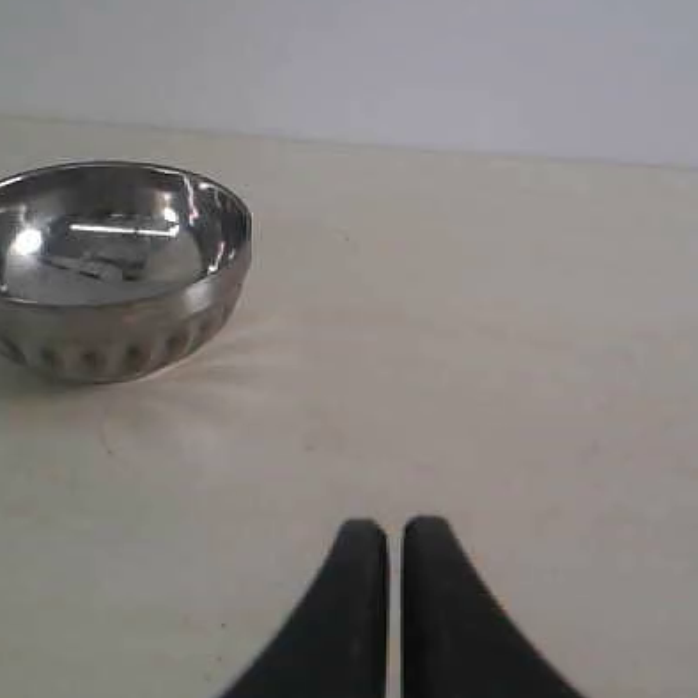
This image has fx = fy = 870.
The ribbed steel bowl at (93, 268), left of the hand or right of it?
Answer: Left.
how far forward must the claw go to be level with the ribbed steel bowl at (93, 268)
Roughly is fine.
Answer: 32 cm.
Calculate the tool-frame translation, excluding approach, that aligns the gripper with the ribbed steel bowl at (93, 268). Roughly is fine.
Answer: 15 cm left and 4 cm down.
